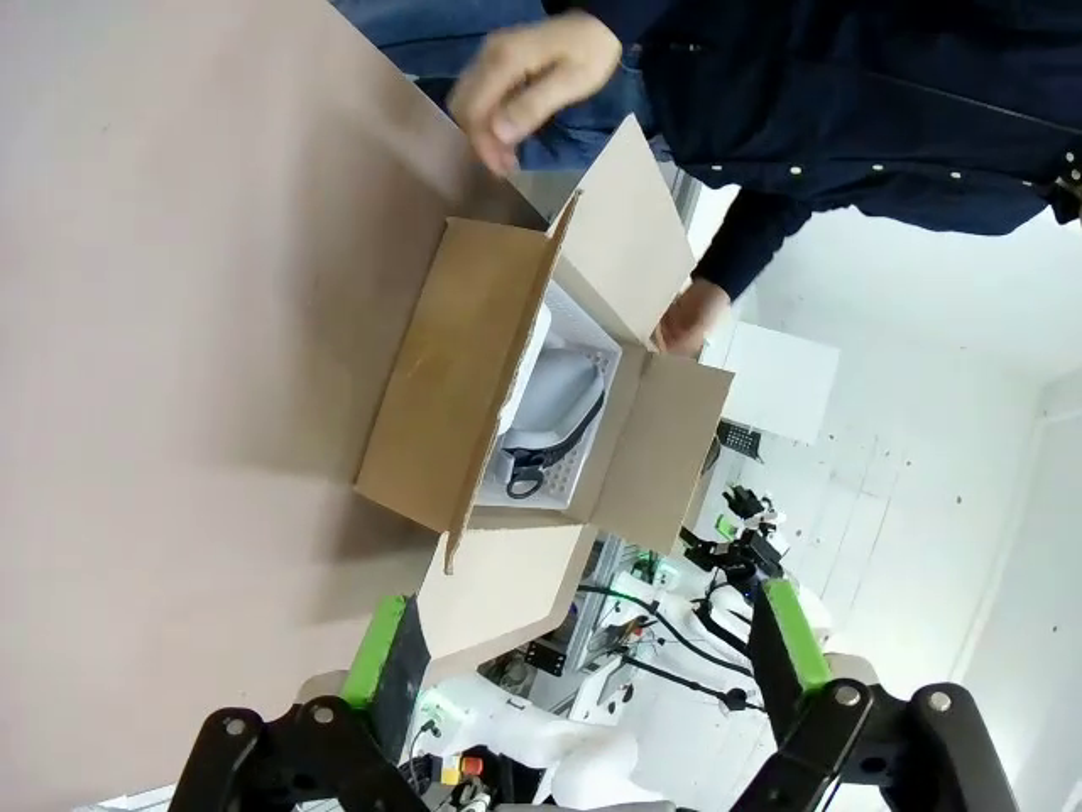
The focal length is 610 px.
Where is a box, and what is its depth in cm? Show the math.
Location: (617, 252)
Opposite edges: (503, 544), (644, 140)
Size in the image = √((644 − 503)² + (544 − 140)²) = 428 px
Real size ≈ 40.2 cm
Depth = focal length × real size / size in the image = 610 × 40.2 / 428 = 57.3 cm
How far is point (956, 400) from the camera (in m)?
2.94
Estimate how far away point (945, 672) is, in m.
2.75
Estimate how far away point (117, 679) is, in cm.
32.5
